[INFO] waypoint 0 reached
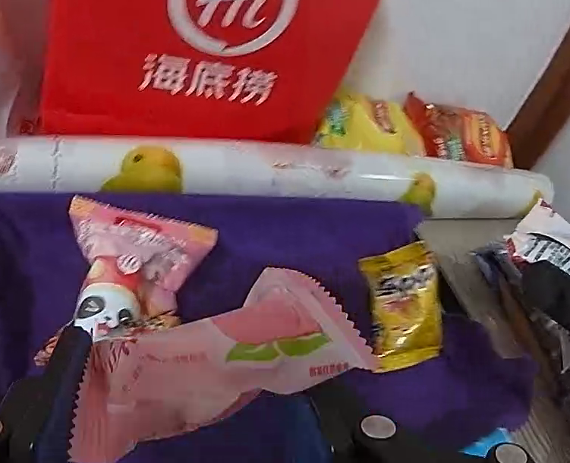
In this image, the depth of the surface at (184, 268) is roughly 24.8 centimeters.
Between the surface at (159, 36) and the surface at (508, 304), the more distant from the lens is the surface at (508, 304).
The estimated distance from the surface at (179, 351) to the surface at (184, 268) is 15.8 centimeters.
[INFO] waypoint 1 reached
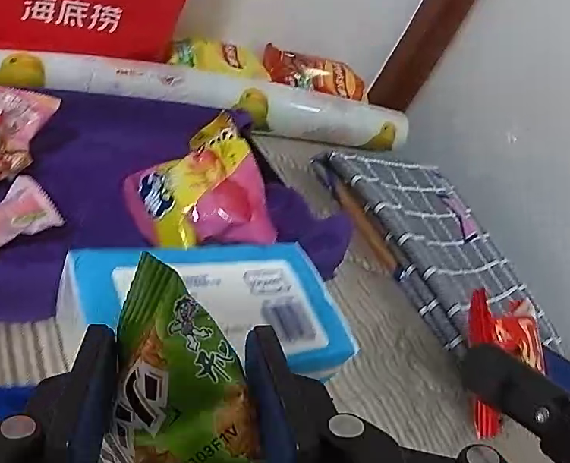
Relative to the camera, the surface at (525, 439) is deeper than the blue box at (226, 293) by 13.3 centimeters.
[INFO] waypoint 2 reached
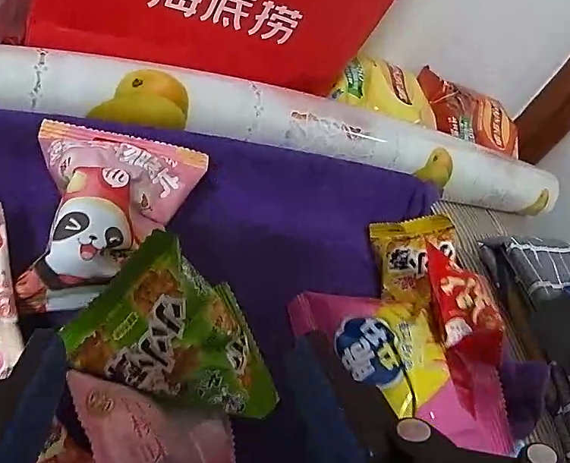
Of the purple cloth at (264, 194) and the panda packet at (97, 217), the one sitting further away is the purple cloth.
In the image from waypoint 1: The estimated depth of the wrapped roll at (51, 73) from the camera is 34.9 centimeters.
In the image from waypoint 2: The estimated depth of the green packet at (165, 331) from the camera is 16.0 centimeters.
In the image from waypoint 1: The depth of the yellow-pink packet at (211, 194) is 30.0 centimeters.
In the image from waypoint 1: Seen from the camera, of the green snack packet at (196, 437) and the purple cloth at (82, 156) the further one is the purple cloth.
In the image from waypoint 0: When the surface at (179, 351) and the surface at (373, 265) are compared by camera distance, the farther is the surface at (373, 265).
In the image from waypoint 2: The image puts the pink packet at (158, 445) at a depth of 14.7 centimeters.
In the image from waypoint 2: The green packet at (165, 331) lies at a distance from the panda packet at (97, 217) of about 5.0 centimeters.
